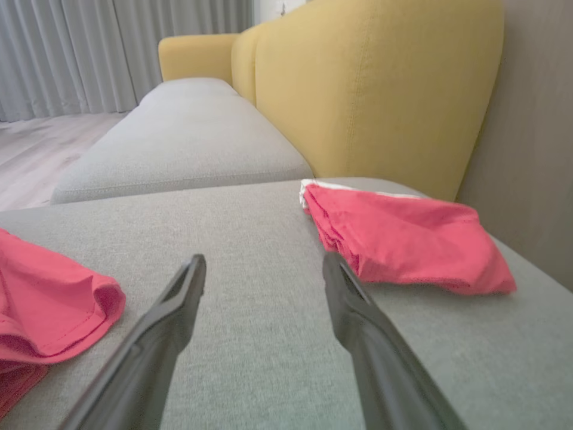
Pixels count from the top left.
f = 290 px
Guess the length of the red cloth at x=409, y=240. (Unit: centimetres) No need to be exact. 15 cm
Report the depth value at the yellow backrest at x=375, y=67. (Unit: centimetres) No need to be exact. 49 cm
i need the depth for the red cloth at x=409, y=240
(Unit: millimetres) 252 mm
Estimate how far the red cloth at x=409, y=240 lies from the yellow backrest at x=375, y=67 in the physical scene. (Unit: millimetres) 385 mm
